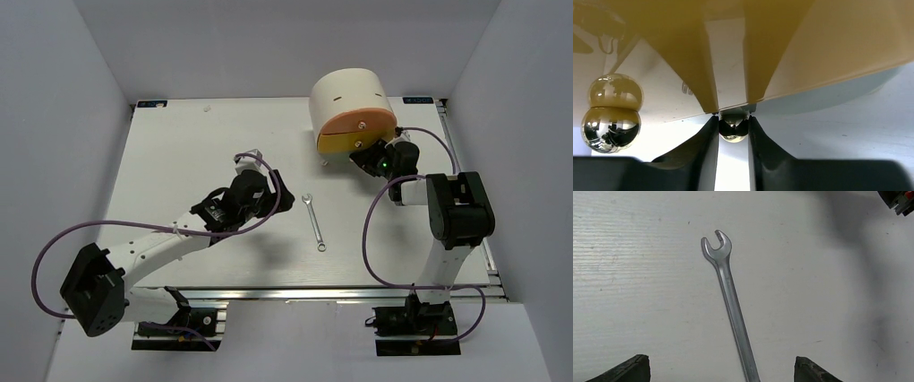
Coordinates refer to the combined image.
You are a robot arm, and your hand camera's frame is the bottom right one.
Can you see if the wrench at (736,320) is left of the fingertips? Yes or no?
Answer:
no
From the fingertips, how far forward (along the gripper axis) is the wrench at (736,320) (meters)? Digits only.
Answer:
0.123
